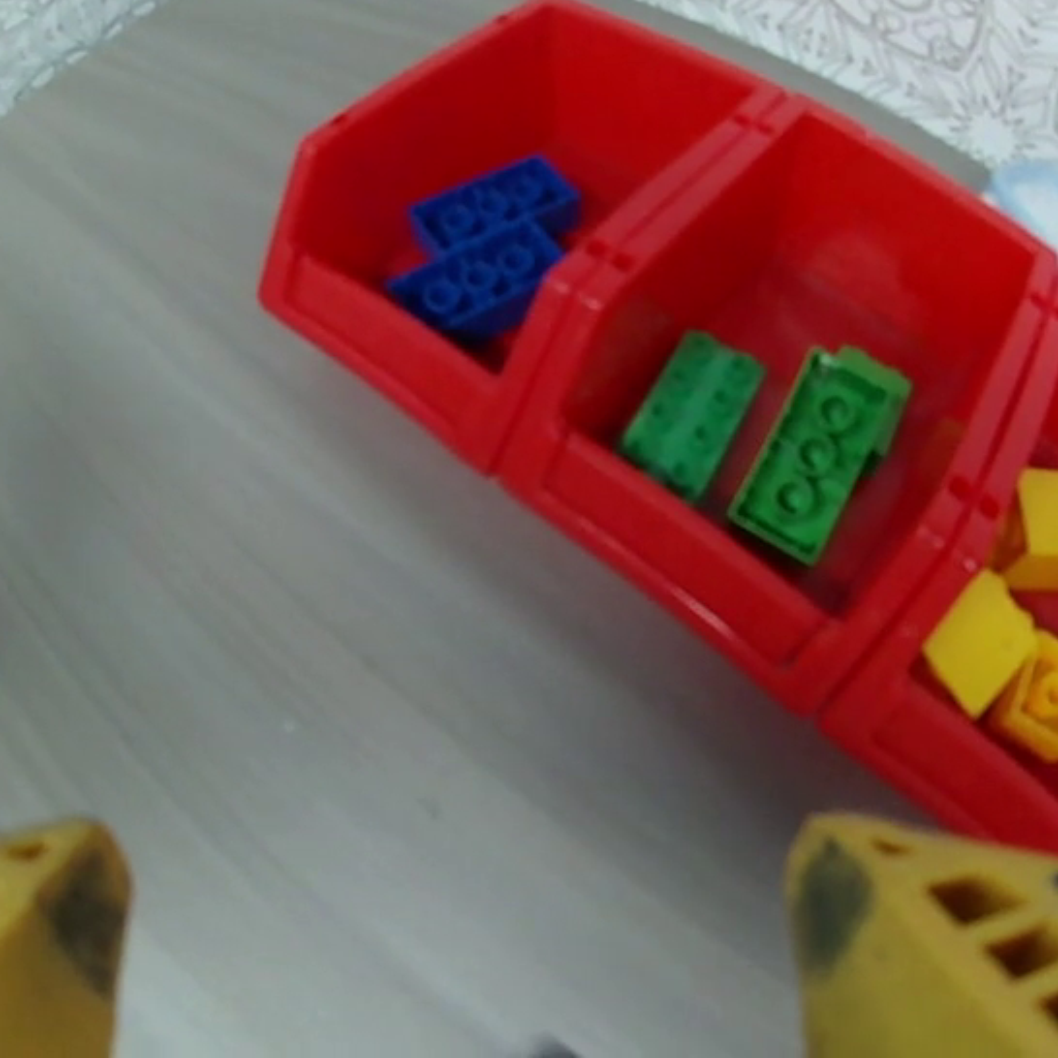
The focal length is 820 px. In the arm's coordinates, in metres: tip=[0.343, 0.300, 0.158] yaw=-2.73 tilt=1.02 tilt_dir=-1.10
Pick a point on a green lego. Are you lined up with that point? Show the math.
Green lego: at (679, 435)
Going straight down, the gripper lands at: (528, 895)
Error right in the picture: about 0.055 m
Error up in the picture: about 0.139 m
Picture right, in the arm's axes = (cos(yaw), sin(yaw)) = (cos(-2.73), sin(-2.73)) = (-0.916, -0.400)
Picture up, in the arm's axes = (-sin(yaw), cos(yaw)) = (0.400, -0.916)
Move = error right * picture right + error up * picture up = 0.055 * (-0.916, -0.400) + 0.139 * (0.400, -0.916) = (0.005, -0.149) m
Target = tip + move = (0.343, 0.300) + (0.005, -0.149) = (0.348, 0.151) m
Distance to move = sqrt(0.005^2 + (-0.149)^2) = 0.149 m
Lined up (within 0.02 m)? 0.149 >= 0.02, so no
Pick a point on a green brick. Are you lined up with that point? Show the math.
Green brick: at (820, 446)
Going straight down, the gripper lands at: (528, 895)
Error right in the picture: about 0.101 m
Error up in the picture: about 0.127 m
Picture right, in the arm's axes = (cos(yaw), sin(yaw)) = (cos(-2.73), sin(-2.73)) = (-0.916, -0.400)
Picture up, in the arm's axes = (-sin(yaw), cos(yaw)) = (0.400, -0.916)
Move = error right * picture right + error up * picture up = 0.101 * (-0.916, -0.400) + 0.127 * (0.400, -0.916) = (-0.042, -0.157) m
Target = tip + move = (0.343, 0.300) + (-0.042, -0.157) = (0.301, 0.143) m
Distance to move = sqrt((-0.042)^2 + (-0.157)^2) = 0.163 m
Lined up (within 0.02 m)? 0.163 >= 0.02, so no
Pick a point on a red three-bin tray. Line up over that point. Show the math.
Red three-bin tray: at (750, 217)
Going straight down, the gripper lands at: (528, 895)
Error right in the picture: about 0.093 m
Error up in the picture: about 0.213 m
Picture right, in the arm's axes = (cos(yaw), sin(yaw)) = (cos(-2.73), sin(-2.73)) = (-0.916, -0.400)
Picture up, in the arm's axes = (-sin(yaw), cos(yaw)) = (0.400, -0.916)
Move = error right * picture right + error up * picture up = 0.093 * (-0.916, -0.400) + 0.213 * (0.400, -0.916) = (0.000, -0.232) m
Target = tip + move = (0.343, 0.300) + (0.000, -0.232) = (0.343, 0.068) m
Distance to move = sqrt(0.000^2 + (-0.232)^2) = 0.232 m
Lined up to begin with (within 0.02 m)? 0.232 >= 0.02, so no
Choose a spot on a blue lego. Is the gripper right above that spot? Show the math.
Blue lego: at (524, 188)
Going straight down, the gripper lands at: (528, 895)
Error right in the picture: about 0.011 m
Error up in the picture: about 0.261 m
Picture right, in the arm's axes = (cos(yaw), sin(yaw)) = (cos(-2.73), sin(-2.73)) = (-0.916, -0.400)
Picture up, in the arm's axes = (-sin(yaw), cos(yaw)) = (0.400, -0.916)
Move = error right * picture right + error up * picture up = 0.011 * (-0.916, -0.400) + 0.261 * (0.400, -0.916) = (0.094, -0.243) m
Target = tip + move = (0.343, 0.300) + (0.094, -0.243) = (0.437, 0.057) m
Distance to move = sqrt(0.094^2 + (-0.243)^2) = 0.261 m
Lined up (within 0.02 m)? 0.261 >= 0.02, so no
